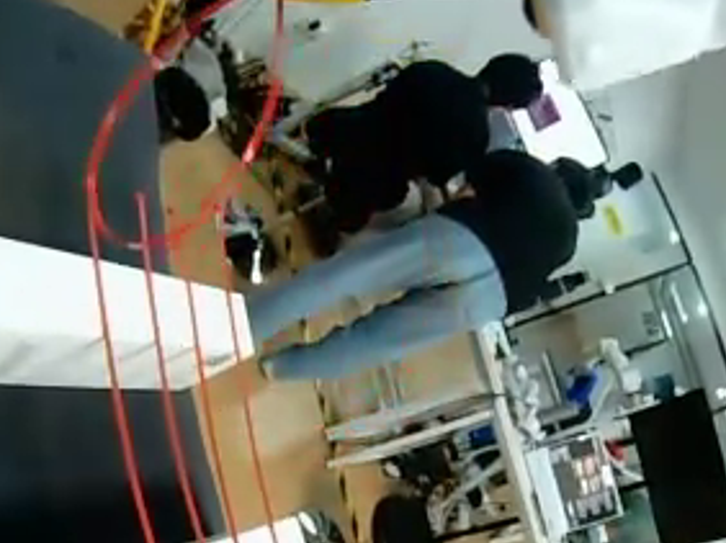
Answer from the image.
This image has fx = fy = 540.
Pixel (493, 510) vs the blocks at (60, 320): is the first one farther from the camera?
yep

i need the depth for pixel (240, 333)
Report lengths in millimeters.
about 487 millimeters

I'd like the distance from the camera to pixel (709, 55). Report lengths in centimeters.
about 312.4 centimeters

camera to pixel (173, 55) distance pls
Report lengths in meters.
about 1.846 meters

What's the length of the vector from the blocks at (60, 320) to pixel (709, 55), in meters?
about 4.183 meters

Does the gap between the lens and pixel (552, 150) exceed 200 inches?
nope

